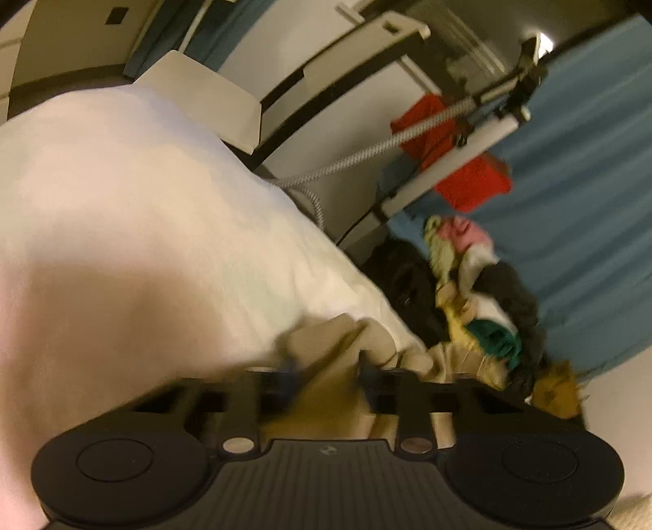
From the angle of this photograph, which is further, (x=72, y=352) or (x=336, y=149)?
(x=336, y=149)

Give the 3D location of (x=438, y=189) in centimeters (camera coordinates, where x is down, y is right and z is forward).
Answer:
(-26.0, 30.7, 77.4)

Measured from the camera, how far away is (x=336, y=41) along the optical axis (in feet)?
2.380

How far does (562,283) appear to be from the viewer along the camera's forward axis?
1.109 m

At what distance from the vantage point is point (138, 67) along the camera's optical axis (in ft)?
3.102

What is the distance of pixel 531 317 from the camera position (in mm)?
829

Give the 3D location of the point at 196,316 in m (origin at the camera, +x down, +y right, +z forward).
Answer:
(0.014, -0.055, 0.117)

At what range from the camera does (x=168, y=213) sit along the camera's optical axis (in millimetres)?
123

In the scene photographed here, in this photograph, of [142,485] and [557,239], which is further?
[557,239]

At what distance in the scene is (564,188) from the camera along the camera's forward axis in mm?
906

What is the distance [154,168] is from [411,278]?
764 millimetres

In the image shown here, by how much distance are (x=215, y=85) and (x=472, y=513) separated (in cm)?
95.5

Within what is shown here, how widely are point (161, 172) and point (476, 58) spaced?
4.443 feet

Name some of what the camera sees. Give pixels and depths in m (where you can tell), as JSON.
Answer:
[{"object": "tan sweatshirt", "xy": [346, 338]}, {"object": "duvet", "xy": [122, 224], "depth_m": 0.105}]

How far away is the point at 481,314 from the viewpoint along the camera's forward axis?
2.774ft

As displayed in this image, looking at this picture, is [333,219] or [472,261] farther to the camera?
[333,219]

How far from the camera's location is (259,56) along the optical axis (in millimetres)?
1026

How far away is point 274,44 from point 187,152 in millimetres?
1276
